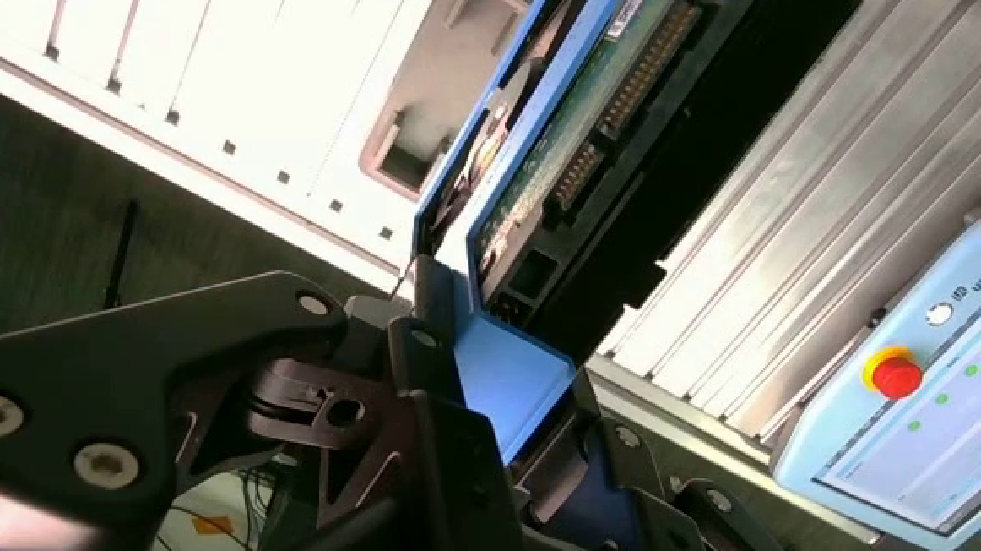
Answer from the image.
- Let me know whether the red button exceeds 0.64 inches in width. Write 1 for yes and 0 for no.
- 1
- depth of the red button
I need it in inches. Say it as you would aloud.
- Eighteen inches.
